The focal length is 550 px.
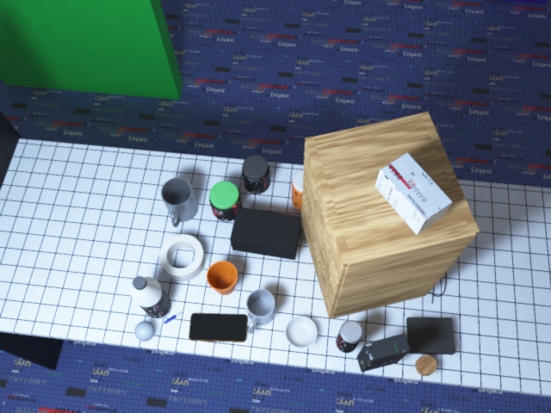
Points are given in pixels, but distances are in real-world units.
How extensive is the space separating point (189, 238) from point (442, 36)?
6.083ft

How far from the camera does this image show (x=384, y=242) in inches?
41.04

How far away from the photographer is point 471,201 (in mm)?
1541

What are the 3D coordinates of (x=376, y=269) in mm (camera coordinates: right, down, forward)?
(201, 126, 1101)

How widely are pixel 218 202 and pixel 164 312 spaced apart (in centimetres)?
31.2

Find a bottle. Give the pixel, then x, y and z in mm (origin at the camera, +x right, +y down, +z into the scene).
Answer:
(151, 297), at (-287, 210, 1278)

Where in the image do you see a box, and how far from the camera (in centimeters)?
(383, 352), 120.6 centimeters

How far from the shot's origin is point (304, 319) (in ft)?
4.575

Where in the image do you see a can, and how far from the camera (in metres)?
(349, 336), 1.259 metres

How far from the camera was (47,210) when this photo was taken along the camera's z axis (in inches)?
61.33

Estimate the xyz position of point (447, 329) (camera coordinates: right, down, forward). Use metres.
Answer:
(0.424, 0.305, 1.367)

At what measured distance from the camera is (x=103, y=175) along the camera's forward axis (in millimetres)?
1602

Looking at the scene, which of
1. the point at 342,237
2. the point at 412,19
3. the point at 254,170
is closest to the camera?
the point at 342,237

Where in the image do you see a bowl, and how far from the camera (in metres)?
[300,332], 1.395 metres

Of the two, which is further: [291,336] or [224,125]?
[224,125]

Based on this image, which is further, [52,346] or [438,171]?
[52,346]

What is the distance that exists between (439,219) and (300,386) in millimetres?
1175

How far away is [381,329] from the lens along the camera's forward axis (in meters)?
1.397

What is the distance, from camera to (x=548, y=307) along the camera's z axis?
1412 millimetres

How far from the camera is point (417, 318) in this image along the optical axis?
1380mm

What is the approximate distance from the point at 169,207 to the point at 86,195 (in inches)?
11.07
